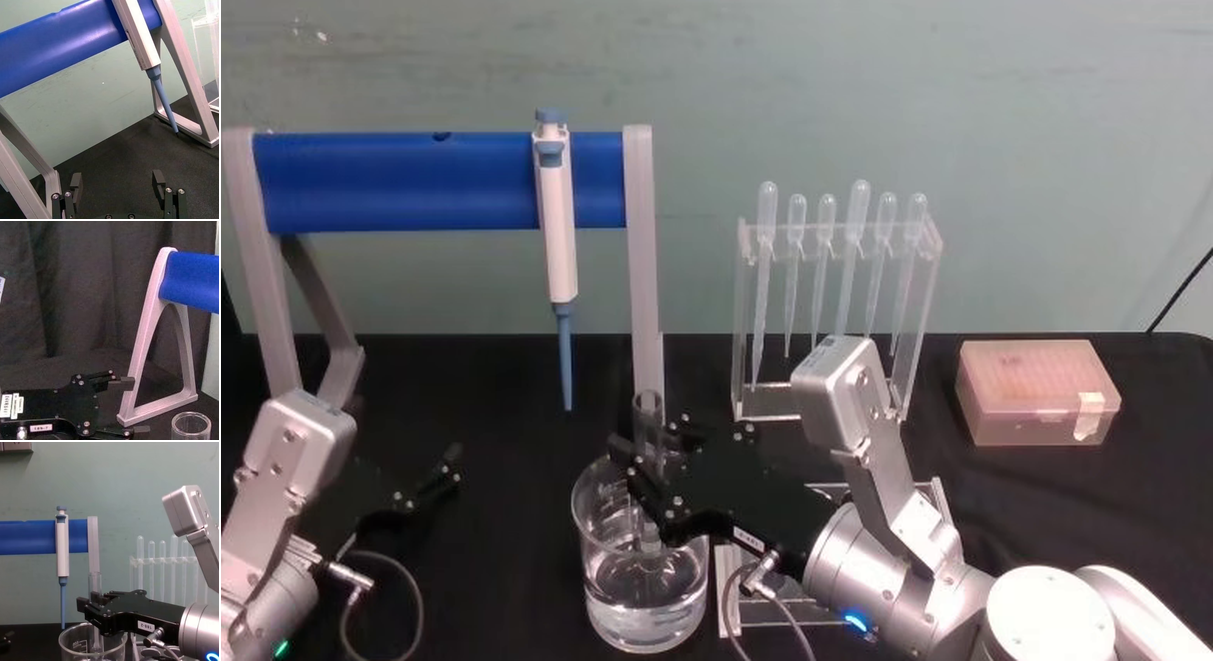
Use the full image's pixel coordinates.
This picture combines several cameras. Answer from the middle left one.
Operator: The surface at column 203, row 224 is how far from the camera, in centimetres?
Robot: 83.0 centimetres
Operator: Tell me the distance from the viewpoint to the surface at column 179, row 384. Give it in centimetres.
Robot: 63.8 centimetres
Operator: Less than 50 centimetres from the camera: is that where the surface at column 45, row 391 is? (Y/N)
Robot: Y
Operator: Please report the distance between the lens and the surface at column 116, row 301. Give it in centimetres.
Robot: 84.2 centimetres
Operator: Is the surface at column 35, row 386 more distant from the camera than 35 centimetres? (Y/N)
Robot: Y
